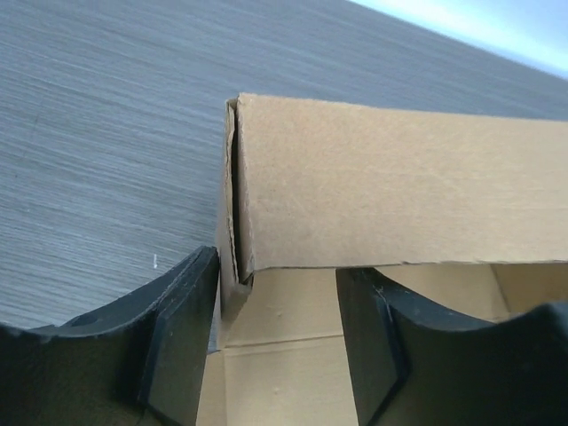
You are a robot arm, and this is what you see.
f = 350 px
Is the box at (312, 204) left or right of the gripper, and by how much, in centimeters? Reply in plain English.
Laterally, the box at (312, 204) lies away from the gripper tips by 1.2 centimeters right.
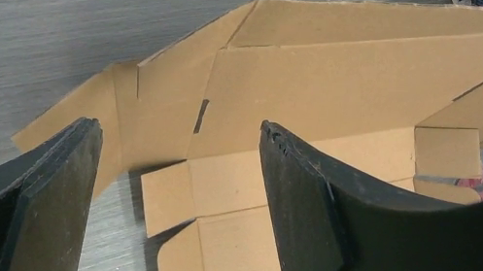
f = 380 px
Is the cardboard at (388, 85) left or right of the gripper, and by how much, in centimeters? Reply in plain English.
Laterally, the cardboard at (388, 85) lies away from the gripper tips by 16.9 centimeters right.
